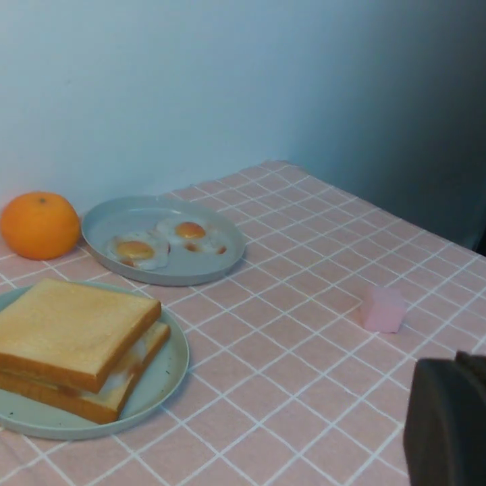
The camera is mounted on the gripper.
Prompt: the matte pink block broader than 9 centimetres
Reply YES or NO.
Response: NO

Prompt: distance from camera to the matte pink block?
Response: The matte pink block sits about 66.7 centimetres away.

